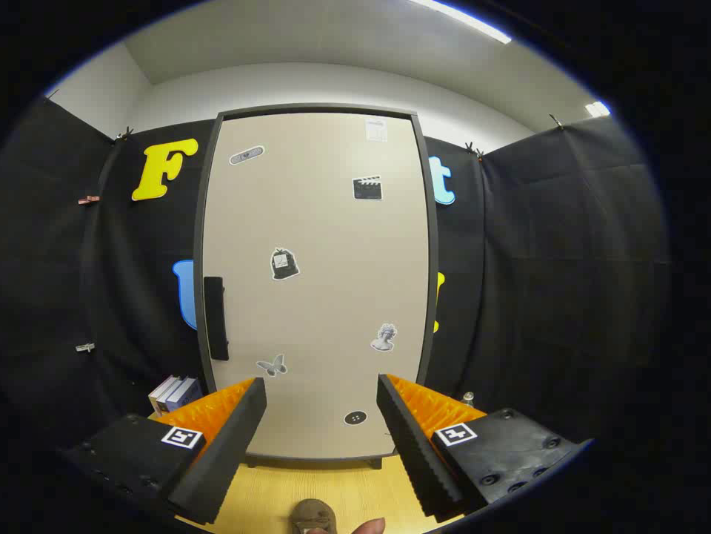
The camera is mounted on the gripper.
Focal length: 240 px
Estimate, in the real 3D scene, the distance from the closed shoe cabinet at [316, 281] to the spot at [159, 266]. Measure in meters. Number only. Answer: 0.729
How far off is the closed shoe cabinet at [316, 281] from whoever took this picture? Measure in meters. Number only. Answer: 0.353
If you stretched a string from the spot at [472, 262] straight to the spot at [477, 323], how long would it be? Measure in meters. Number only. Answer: 0.313
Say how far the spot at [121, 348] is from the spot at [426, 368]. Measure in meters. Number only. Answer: 1.082
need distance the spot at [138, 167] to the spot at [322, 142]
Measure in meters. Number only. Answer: 0.942
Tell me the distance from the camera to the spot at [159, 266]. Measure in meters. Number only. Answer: 0.677
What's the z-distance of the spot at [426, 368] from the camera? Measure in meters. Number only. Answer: 0.382
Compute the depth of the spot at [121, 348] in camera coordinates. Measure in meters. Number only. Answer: 0.566
